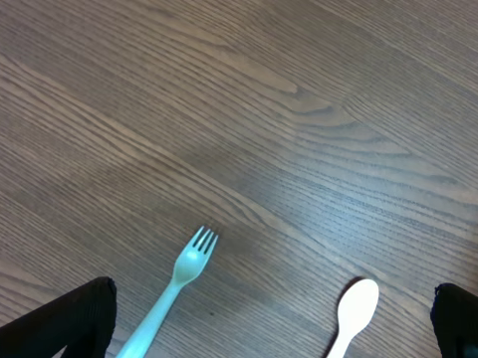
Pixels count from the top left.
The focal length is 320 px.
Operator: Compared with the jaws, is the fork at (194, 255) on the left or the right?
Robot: Left
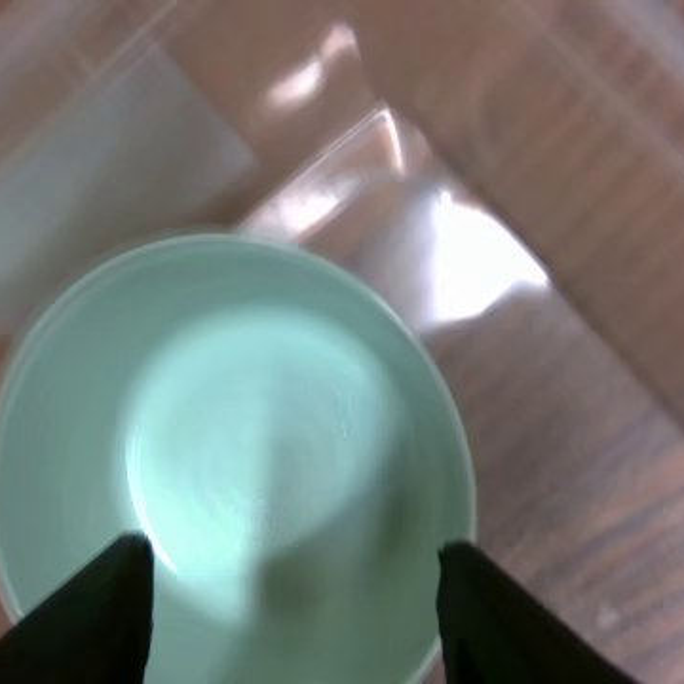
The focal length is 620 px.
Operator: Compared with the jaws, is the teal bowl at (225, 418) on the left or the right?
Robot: Left
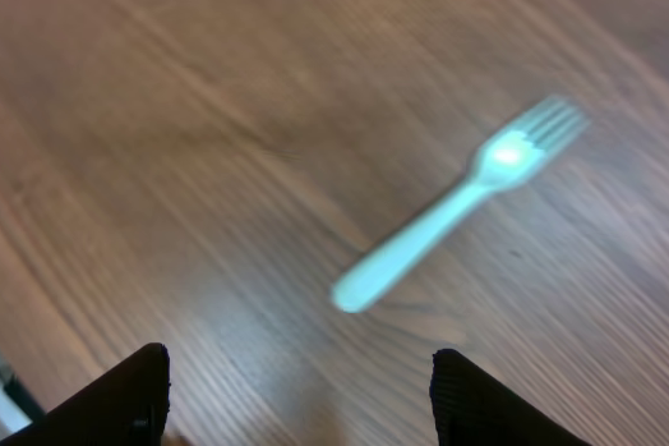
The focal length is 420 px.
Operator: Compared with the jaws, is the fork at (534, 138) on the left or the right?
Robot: Right
